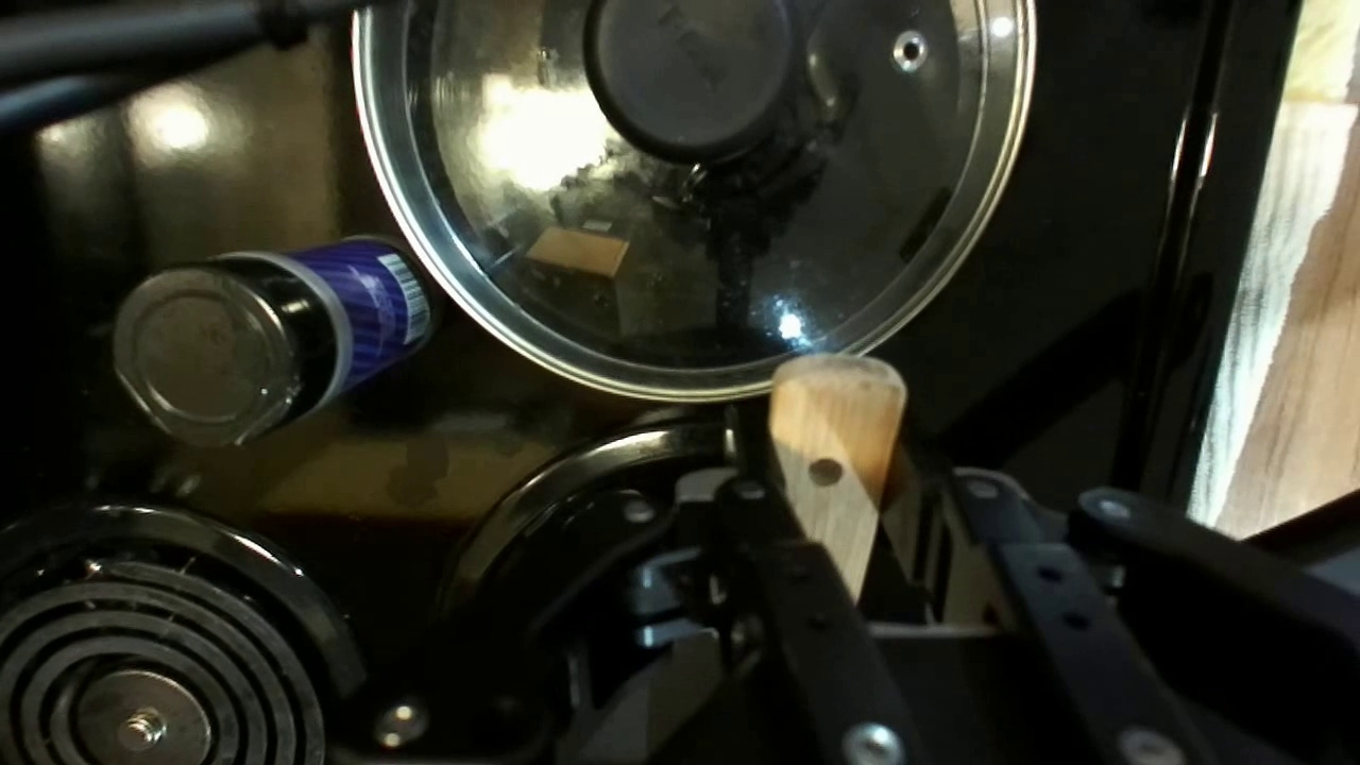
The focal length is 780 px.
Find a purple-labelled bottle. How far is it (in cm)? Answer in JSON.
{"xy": [257, 330], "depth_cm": 18.3}
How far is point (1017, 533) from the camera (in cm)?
11.5
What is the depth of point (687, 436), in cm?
29.8
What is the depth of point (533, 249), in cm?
28.6
